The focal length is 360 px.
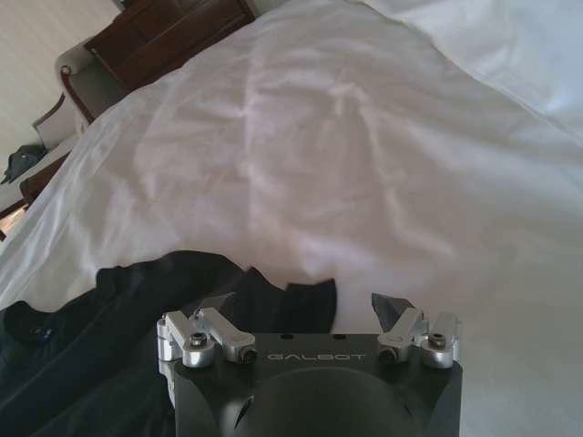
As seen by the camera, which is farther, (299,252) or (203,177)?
(203,177)

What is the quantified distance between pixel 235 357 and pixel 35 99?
4017mm

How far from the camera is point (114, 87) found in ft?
9.620

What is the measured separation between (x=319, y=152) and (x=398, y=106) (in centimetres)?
9.6

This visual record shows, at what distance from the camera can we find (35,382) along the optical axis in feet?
1.152

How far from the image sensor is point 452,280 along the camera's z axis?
0.727ft

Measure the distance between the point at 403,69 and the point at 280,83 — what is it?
0.207 meters

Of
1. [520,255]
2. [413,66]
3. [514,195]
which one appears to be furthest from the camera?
[413,66]

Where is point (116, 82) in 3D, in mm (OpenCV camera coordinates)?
(-1320, -1079, 2723)

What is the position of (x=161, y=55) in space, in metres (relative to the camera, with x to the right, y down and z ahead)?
(-0.926, -1.234, 2.606)

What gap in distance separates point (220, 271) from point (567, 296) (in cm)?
26.2

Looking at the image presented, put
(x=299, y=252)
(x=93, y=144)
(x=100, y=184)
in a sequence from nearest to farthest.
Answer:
(x=299, y=252) → (x=100, y=184) → (x=93, y=144)

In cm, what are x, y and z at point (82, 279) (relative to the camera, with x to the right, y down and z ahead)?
(-27.5, 7.6, 47.4)

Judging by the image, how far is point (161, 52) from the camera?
8.521ft

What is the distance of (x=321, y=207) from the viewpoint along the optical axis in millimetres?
332

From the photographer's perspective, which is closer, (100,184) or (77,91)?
(100,184)

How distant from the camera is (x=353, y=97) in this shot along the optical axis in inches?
16.87

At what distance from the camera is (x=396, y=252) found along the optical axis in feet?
0.847

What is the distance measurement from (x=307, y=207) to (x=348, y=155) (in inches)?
2.77

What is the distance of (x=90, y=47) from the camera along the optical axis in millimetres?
2562

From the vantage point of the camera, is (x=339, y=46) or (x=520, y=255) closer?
(x=520, y=255)

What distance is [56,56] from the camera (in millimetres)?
3001

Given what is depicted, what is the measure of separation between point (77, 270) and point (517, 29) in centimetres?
57.1
